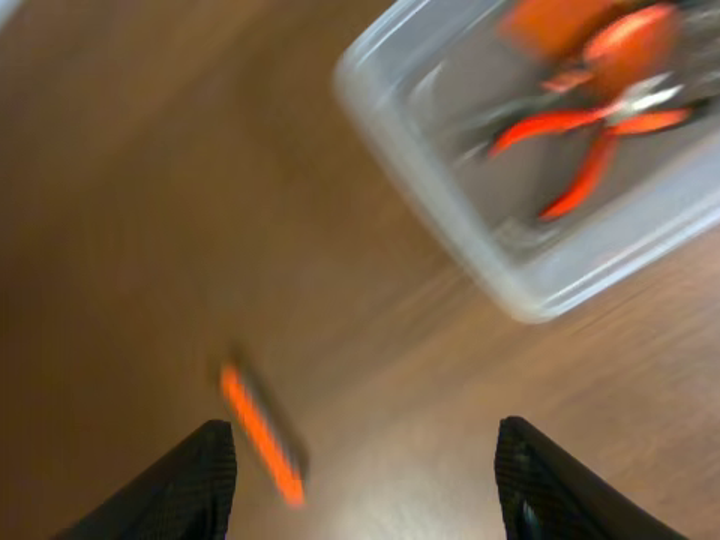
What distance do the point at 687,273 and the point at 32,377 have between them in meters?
0.56

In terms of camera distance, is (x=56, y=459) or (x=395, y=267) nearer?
(x=395, y=267)

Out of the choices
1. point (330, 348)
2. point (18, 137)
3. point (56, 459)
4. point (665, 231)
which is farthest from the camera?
point (56, 459)

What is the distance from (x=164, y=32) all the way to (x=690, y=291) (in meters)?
0.44

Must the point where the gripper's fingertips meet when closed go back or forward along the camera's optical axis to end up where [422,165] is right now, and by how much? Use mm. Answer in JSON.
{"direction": "forward", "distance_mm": 262}

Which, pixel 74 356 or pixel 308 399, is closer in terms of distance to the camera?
pixel 308 399

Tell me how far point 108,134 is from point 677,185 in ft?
1.43

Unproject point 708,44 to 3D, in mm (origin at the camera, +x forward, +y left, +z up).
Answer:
(306, -224, 145)

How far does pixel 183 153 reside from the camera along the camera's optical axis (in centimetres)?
39.5

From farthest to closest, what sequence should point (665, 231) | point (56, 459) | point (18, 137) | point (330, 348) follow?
point (56, 459)
point (18, 137)
point (330, 348)
point (665, 231)

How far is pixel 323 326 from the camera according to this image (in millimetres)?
394

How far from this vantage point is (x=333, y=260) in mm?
383

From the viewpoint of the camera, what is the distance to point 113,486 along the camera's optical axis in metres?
0.47

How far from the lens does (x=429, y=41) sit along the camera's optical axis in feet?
1.11

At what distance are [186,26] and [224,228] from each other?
0.520 ft

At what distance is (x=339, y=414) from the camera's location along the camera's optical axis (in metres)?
0.40

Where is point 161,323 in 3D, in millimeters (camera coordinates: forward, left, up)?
(426, 173, -46)

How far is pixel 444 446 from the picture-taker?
1.278 feet

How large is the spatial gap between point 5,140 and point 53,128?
51 mm

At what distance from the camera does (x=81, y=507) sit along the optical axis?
18.88 inches

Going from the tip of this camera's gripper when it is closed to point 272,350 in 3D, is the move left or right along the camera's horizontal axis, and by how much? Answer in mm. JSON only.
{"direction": "left", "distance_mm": 74}

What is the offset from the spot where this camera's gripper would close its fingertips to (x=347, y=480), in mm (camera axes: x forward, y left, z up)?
(318, 12, -145)

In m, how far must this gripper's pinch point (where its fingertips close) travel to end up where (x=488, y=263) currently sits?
0.28

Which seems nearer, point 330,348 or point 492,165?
point 492,165

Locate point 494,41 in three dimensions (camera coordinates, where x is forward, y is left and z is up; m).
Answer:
(0.332, -0.092, 0.157)

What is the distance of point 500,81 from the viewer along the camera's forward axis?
1.101ft

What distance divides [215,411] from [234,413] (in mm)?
19
